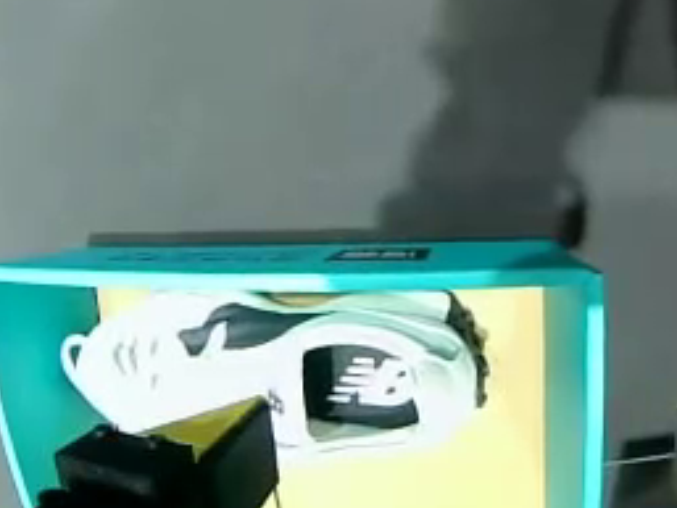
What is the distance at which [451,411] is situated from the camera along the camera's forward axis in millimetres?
301

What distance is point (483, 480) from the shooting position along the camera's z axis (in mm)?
387

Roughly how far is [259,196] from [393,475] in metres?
0.23

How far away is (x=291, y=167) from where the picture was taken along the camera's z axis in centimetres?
39.7

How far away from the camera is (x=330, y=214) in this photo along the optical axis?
0.39m

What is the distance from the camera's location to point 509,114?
358mm

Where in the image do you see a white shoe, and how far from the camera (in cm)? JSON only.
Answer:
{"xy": [270, 372], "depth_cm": 30.6}

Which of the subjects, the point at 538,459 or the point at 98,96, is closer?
the point at 538,459

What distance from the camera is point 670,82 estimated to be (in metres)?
0.33

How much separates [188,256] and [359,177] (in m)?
0.13

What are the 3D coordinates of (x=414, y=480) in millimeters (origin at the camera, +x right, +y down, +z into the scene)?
(49, 172, 398)

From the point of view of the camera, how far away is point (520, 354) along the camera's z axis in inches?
14.67

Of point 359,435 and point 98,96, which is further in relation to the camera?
point 98,96

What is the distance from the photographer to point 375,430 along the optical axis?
0.32 meters

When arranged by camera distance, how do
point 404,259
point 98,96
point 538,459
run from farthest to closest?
point 98,96
point 538,459
point 404,259

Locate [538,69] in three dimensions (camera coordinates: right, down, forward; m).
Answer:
(0.134, -0.127, 0.350)

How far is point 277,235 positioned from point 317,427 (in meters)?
0.14

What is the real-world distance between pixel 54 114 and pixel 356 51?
0.924ft
